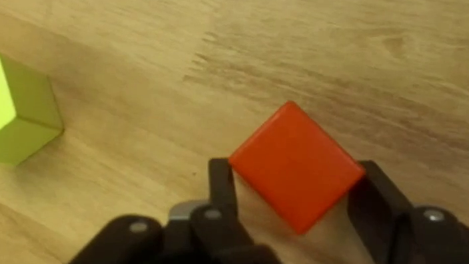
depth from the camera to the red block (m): 0.152
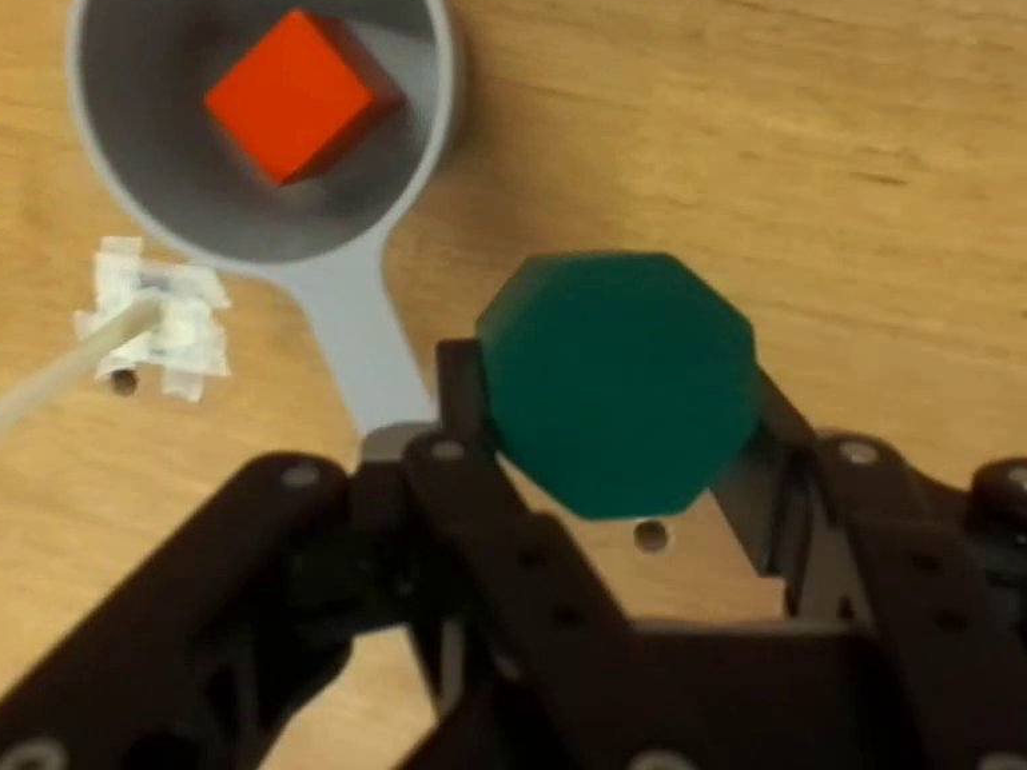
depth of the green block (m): 0.147
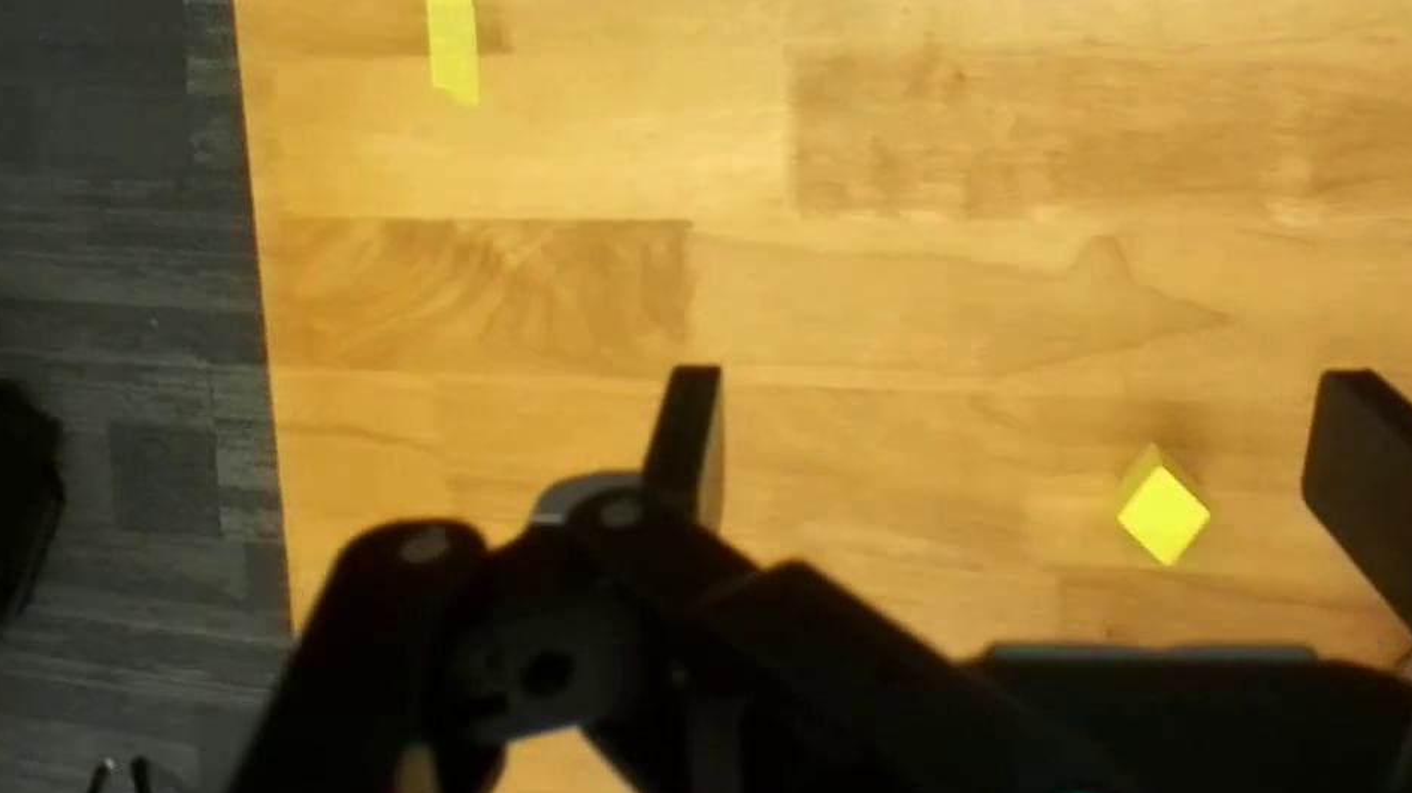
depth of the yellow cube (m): 0.438
